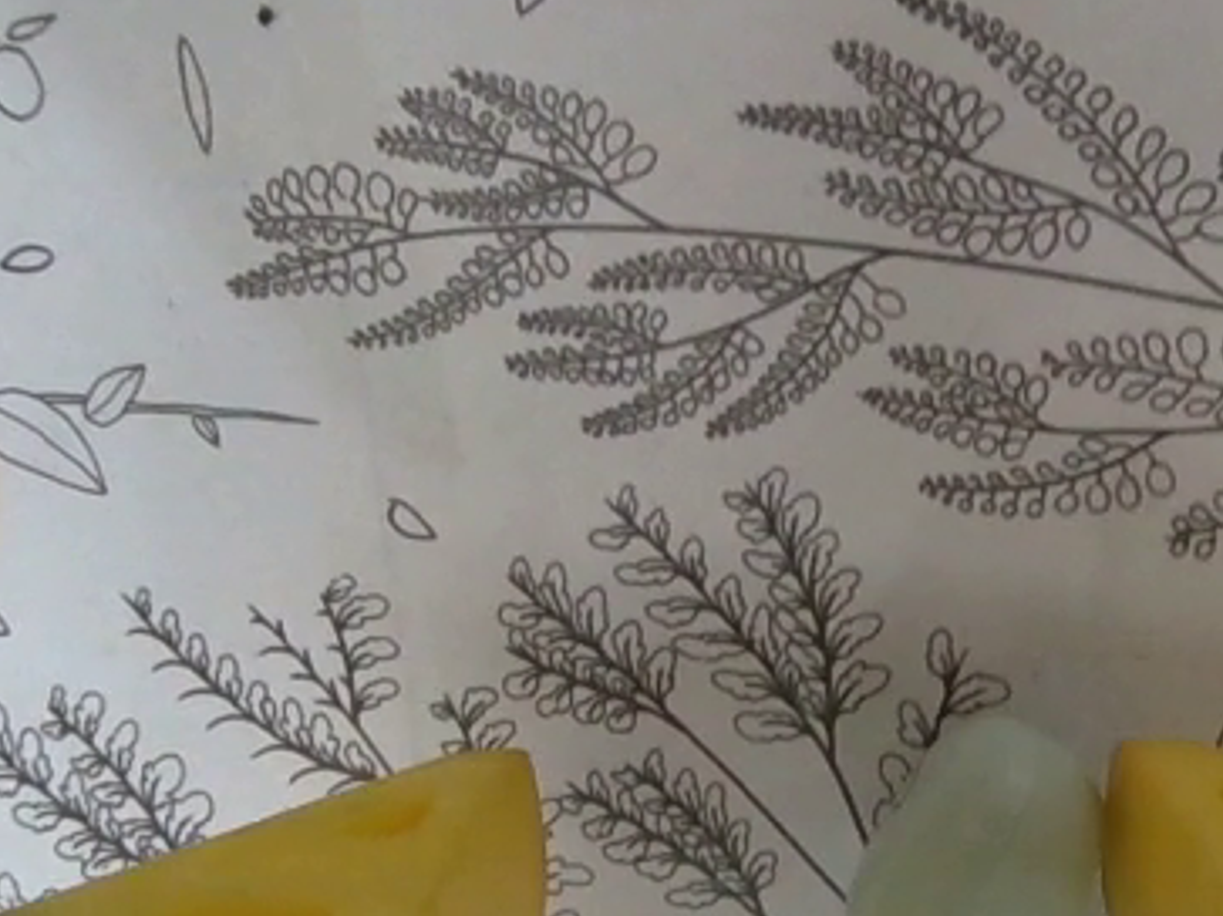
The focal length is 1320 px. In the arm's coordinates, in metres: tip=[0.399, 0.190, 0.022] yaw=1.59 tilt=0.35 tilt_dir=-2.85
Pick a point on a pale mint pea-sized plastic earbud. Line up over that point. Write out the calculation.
Pale mint pea-sized plastic earbud: pixel (975, 900)
Where the gripper would land: (833, 762)
Gap right in the picture ~ 0.010 m
Gap up in the picture ~ -0.008 m
Picture right, in the arm's axes = (cos(yaw), sin(yaw)) = (cos(1.59), sin(1.59)) = (-0.019, 1.000)
Picture up, in the arm's axes = (-sin(yaw), cos(yaw)) = (-1.000, -0.019)
Move = gap right * picture right + gap up * picture up = 0.010 * (-0.019, 1.000) + (-0.008) * (-1.000, -0.019) = (0.008, 0.010) m
Target = tip + move = (0.399, 0.190) + (0.008, 0.010) = (0.407, 0.200) m
Length of the move = sqrt(0.008**2 + 0.010**2) = 0.013 m
Lined up before moving (within 0.02 m)? 0.013 < 0.02, so yes
